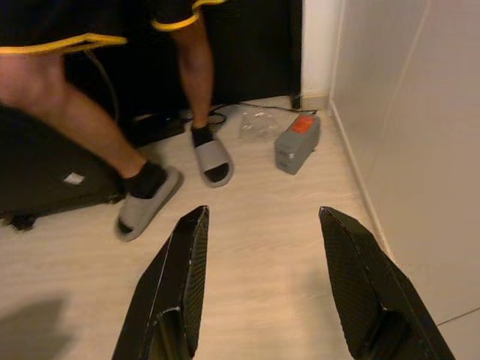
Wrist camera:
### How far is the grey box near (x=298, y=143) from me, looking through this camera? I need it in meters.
About 0.902 meters.

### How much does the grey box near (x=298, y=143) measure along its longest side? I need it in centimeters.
About 20.2 centimeters.

